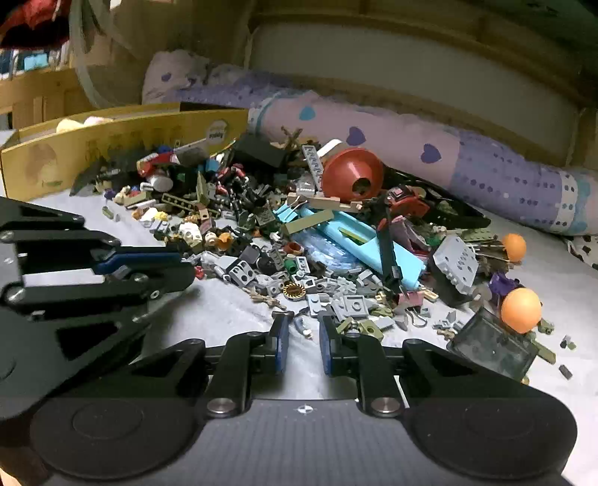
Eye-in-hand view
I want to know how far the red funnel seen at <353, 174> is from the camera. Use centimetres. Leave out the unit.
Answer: 27.1
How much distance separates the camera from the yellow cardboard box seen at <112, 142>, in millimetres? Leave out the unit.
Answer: 350
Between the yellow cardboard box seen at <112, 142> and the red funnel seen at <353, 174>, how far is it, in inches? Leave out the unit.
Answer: 15.3
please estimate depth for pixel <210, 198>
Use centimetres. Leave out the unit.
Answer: 29.0
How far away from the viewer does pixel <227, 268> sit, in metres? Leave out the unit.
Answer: 0.197
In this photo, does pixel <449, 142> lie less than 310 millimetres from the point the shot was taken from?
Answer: No.
